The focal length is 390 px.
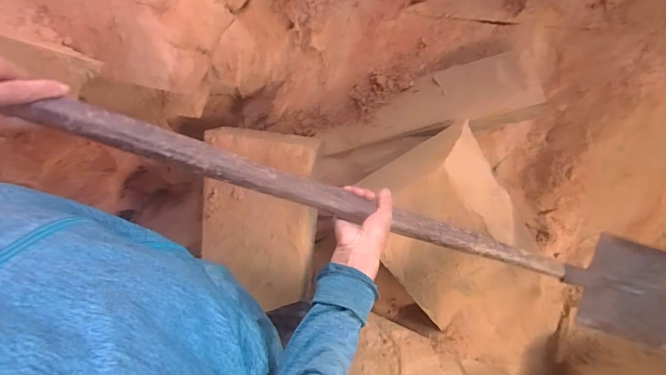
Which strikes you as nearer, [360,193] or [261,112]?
[360,193]

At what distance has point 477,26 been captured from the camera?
970mm

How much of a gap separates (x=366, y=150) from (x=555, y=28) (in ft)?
1.852

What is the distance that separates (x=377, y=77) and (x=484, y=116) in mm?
314

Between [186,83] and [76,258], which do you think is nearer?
[76,258]

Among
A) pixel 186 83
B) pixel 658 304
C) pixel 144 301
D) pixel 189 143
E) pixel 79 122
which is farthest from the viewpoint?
pixel 658 304

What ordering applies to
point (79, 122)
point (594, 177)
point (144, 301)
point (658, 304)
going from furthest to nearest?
point (594, 177), point (658, 304), point (79, 122), point (144, 301)

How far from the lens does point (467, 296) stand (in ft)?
3.284

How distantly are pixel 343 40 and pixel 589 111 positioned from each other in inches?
26.07

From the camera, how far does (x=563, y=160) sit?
1.013 m

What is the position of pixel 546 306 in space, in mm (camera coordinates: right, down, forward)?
(594, 328, 1058)

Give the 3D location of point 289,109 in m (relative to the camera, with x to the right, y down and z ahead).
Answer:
(-0.119, -0.218, 1.088)

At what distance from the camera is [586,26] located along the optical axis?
2.995 ft

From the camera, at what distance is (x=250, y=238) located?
103.6 centimetres

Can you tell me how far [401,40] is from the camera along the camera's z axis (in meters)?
1.005

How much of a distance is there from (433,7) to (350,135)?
0.390 meters

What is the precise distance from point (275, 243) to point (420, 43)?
2.115ft

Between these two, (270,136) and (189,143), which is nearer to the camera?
(189,143)

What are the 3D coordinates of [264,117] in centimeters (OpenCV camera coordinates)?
(-18.9, -19.9, 110.5)

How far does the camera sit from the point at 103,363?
21.2 centimetres

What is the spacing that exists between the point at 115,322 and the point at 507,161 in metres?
1.043

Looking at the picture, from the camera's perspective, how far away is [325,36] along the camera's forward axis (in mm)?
1014

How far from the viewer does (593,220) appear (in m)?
1.046
